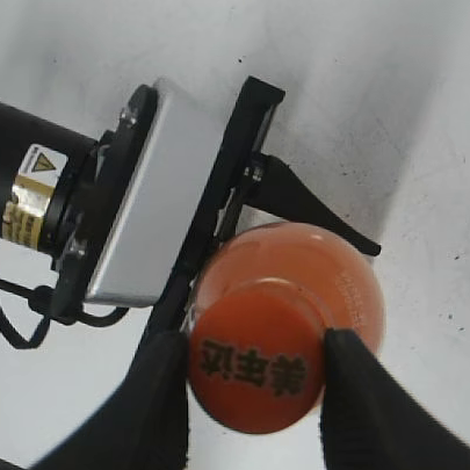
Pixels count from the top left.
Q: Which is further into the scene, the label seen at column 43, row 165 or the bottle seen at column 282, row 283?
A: label
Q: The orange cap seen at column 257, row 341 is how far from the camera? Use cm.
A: 11.1
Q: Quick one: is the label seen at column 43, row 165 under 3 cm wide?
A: Yep.
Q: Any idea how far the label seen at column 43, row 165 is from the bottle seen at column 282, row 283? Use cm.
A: 14.0
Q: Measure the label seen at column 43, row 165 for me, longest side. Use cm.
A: 4.1
